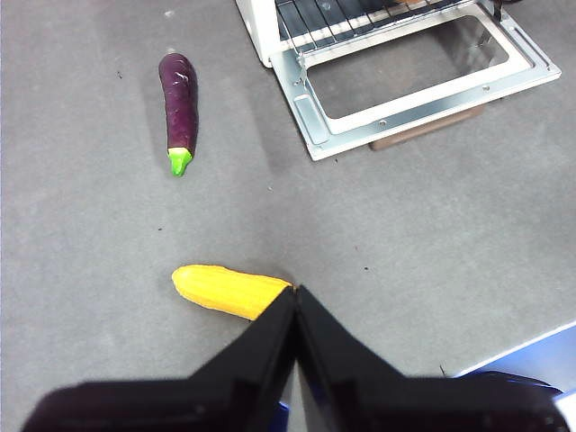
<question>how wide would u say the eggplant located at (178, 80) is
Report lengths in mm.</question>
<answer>Looks like 40 mm.</answer>
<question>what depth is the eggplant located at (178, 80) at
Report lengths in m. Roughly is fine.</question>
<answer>0.51 m from the camera.</answer>
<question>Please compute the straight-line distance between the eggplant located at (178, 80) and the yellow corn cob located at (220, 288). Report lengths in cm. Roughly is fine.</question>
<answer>Best guess: 28 cm.</answer>
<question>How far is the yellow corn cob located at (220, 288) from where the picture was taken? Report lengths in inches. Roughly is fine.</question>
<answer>Roughly 15 in.</answer>
